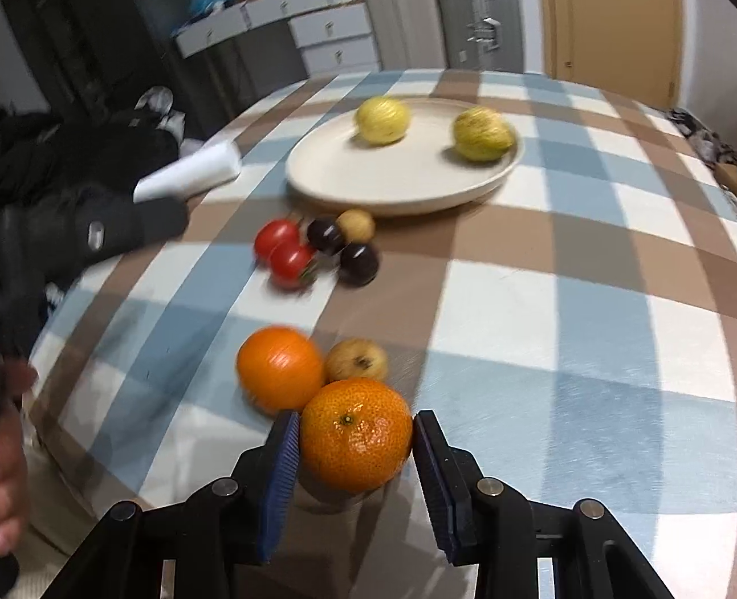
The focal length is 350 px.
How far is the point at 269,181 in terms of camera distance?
32.6 centimetres

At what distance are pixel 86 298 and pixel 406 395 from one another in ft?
1.129

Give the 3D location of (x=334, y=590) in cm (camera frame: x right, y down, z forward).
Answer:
(-1.3, 12.0, 10.8)

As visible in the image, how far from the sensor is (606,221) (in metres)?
0.212

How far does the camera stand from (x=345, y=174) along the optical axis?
29.5 centimetres

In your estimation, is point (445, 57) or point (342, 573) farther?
point (445, 57)

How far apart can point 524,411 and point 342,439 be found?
9.1cm

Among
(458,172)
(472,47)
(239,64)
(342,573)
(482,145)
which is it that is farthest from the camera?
(239,64)

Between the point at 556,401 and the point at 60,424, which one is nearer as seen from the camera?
the point at 556,401

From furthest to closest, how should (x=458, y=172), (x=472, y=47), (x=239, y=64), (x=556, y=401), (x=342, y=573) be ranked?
(x=239, y=64)
(x=472, y=47)
(x=458, y=172)
(x=556, y=401)
(x=342, y=573)

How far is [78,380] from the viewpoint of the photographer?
21.3cm

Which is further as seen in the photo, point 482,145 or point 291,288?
point 482,145

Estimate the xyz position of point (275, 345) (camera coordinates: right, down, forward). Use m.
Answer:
(-0.040, 0.019, 0.145)

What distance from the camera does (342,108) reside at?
43.1cm

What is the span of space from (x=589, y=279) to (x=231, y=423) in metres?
0.224

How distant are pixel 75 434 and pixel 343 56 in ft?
5.598

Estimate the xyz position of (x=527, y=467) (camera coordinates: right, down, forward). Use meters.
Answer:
(0.070, 0.071, 0.128)

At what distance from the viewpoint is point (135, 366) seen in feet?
0.683

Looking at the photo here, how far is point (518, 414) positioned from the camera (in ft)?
0.475

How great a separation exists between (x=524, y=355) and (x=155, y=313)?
258 mm

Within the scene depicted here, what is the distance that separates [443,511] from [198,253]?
278 millimetres

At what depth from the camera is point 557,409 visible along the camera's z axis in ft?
0.464

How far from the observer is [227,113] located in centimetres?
181.1
